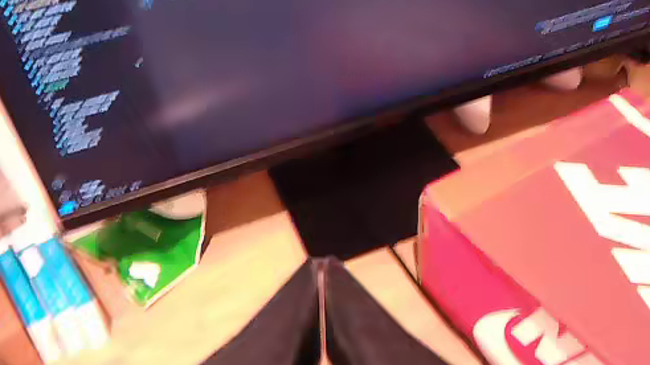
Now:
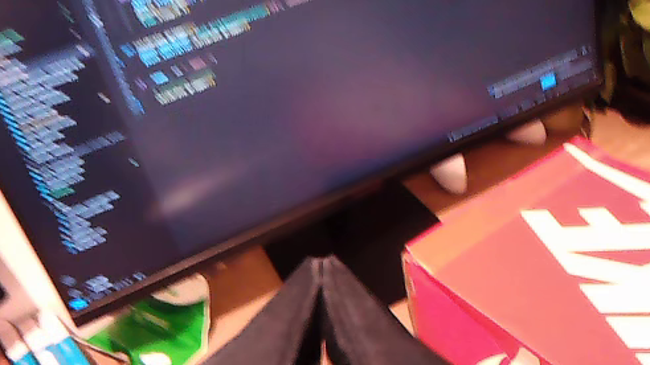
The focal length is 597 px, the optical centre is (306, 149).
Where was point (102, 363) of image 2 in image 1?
[87, 269]
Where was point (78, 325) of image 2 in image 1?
[66, 229]
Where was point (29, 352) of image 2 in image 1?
[12, 251]
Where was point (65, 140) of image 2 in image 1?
[62, 27]
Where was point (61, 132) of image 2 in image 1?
[58, 17]
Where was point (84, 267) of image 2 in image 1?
[75, 170]
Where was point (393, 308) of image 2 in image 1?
[400, 245]
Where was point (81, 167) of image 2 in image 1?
[78, 59]
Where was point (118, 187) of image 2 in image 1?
[117, 87]
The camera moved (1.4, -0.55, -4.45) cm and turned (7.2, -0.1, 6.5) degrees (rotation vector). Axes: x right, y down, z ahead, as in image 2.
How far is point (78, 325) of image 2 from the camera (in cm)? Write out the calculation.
Same point in image 1: (66, 229)
Lens distortion: small
Corrected for the turn = (66, 229) rotated by (-7.2, 0.1, -6.5) degrees = (76, 335)
Shift in y = 335 - 325 = 10 px
Pixels from centre = 335 - 149 = 186 px
Depth = (focal length * move down - pixels from centre * move ahead) / shift = (597 * (-0.55) - 186 * (-4.45)) / 10 = (-328.35 - (-827.7)) / 10 = 499.35 / 10 = 49.9 cm
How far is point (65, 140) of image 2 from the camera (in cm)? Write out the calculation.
Same point in image 1: (62, 27)
Lens distortion: small
Corrected for the turn = (62, 27) rotated by (-7.2, 0.1, -6.5) degrees = (59, 131)
Shift in y = 131 - 140 = -9 px, too small to triangulate
Depth ≈ 44.3 cm
